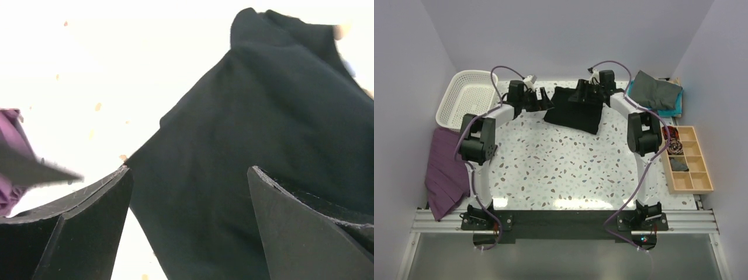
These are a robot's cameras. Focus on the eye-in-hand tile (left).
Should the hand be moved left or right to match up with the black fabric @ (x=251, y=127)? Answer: Right.
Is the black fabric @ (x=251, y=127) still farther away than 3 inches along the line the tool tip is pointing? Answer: No.
